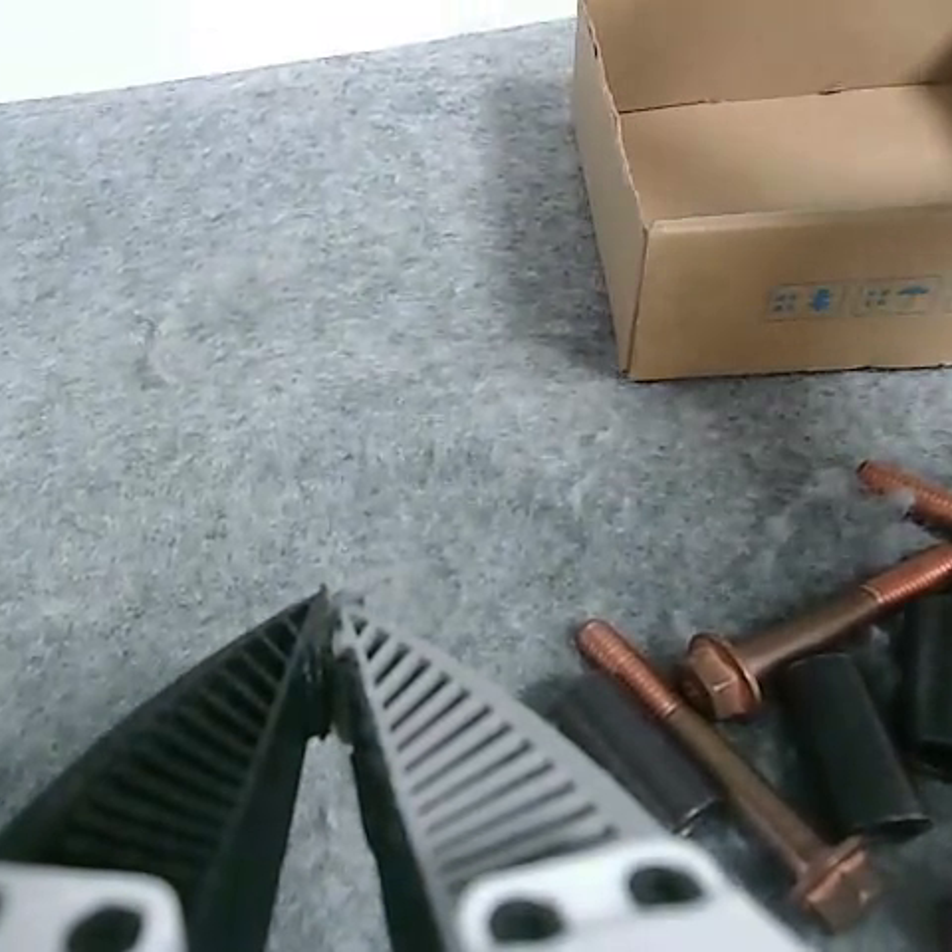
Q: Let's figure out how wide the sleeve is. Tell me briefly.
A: 16 mm
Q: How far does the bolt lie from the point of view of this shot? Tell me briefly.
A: Its depth is about 180 mm.
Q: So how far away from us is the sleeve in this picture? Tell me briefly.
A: That's 174 mm.
